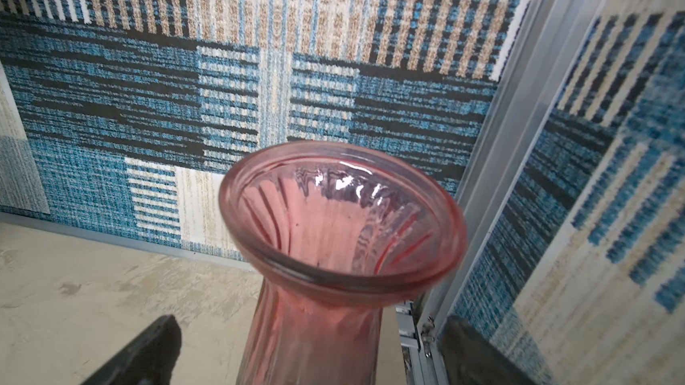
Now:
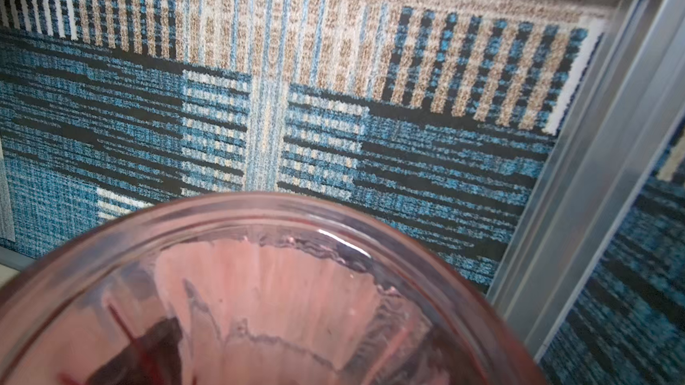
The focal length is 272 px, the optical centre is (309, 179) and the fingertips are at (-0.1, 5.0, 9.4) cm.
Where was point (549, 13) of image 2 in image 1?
out of view
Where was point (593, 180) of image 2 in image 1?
[519, 112]
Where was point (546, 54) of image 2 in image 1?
[491, 19]
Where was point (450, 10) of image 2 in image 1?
out of view
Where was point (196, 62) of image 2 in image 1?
[208, 38]
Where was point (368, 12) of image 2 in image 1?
out of view
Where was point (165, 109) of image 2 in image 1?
[183, 82]
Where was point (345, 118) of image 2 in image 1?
[340, 79]
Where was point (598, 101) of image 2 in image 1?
[524, 54]
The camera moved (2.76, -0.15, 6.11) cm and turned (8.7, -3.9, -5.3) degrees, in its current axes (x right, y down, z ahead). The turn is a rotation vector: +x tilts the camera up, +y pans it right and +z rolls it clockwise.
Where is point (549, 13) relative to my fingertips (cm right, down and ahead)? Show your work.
Match in image 1: out of view, so can't triangulate
Estimated depth ≈ 16.9 cm
Right of the camera ≈ 15.0 cm
Down from the camera ≈ -9.8 cm
From the fingertips = (right, down, depth) - fingertips = (15.0, -9.8, 16.9) - (-0.1, 5.0, 9.4) = (15.1, -14.8, 7.5) cm
Would closing now pinch that exact spot? no
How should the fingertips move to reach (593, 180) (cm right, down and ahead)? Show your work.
Match in image 1: (519, 112)
Lens distortion: small
Corrected for the turn = (519, 112) rotated by (-8.7, 3.9, 5.3) degrees = (549, 173)
Shift in x = 549 - 593 = -44 px
Pixels from centre = 549 - 309 = 240 px
Depth = (focal length × move right - pixels from centre × move ahead) / shift = (272 × 2.76 - 240 × 6.11) / (-44) = (750.72 - 1466.4) / (-44) = -715.68 / (-44) = 16.3 cm
Right of the camera = (x - centre x) × depth / focal length = (593 - 309) × 16.3 / 272 = 17.0 cm
Down from the camera = (y - centre y) × depth / focal length = (180 - 179) × 16.3 / 272 = 0.1 cm
From the fingertips = (right, down, depth) - fingertips = (17.0, 0.1, 16.3) - (-0.1, 5.0, 9.4) = (17.1, -4.9, 6.9) cm
Would closing now pinch that exact spot? no
